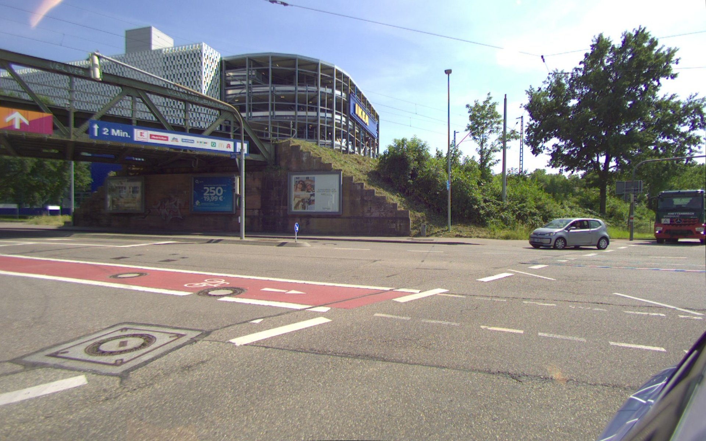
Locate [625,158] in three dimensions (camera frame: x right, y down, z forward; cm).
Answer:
(3170, -635, 4176)

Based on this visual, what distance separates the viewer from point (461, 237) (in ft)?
71.7

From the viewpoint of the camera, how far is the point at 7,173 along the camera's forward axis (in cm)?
3999

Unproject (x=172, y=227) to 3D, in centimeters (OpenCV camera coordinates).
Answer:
(-1365, 84, 2832)

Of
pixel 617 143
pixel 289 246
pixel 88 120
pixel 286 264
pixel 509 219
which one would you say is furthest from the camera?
pixel 617 143

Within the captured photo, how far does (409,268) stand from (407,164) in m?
17.2

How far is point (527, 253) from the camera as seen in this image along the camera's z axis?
13.6 metres

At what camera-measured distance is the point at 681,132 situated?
37912 millimetres

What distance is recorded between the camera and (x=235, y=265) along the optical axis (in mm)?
10249

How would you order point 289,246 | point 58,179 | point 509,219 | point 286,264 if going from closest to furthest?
1. point 286,264
2. point 289,246
3. point 509,219
4. point 58,179

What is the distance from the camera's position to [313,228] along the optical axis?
2500cm

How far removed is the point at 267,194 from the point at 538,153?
111 ft

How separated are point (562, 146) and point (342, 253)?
3436 cm

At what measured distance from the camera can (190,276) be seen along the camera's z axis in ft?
27.7

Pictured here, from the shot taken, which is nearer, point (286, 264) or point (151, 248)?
point (286, 264)

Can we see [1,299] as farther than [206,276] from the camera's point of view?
No

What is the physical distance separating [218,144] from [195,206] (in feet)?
19.7

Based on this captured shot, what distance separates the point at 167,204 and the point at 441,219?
20.9m

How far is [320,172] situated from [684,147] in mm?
39423

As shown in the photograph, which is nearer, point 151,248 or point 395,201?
point 151,248

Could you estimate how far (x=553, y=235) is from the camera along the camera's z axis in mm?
16553

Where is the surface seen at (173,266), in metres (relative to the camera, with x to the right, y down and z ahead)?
(-4.78, 1.31, 9.98)

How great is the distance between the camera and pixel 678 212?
21.5 m
